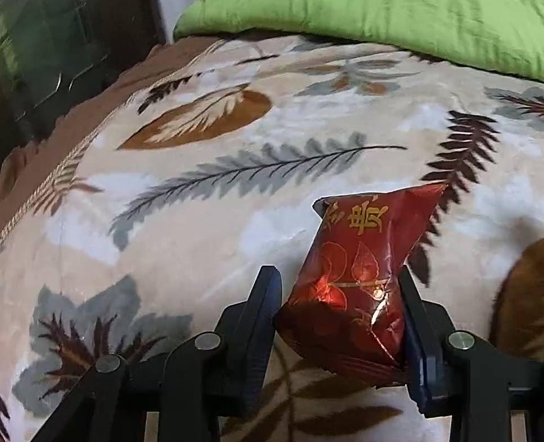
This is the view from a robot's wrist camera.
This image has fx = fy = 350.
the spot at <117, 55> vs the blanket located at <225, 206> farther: The spot at <117, 55>
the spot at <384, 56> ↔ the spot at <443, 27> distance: 10.4 cm
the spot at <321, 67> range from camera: 41.1 cm
